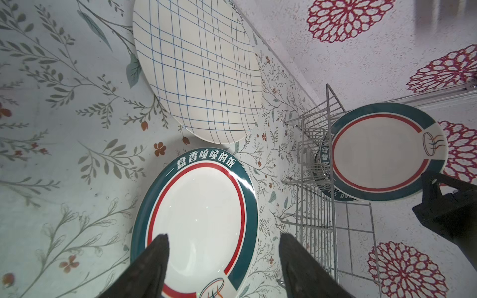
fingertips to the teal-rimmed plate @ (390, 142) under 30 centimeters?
No.
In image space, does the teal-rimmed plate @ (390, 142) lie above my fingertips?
Yes.
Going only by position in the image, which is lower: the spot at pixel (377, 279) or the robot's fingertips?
The spot at pixel (377, 279).
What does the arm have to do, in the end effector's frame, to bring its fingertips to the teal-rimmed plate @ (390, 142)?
Right: 32.3 centimeters, down: 5.1 centimeters, forward: 23.5 centimeters.
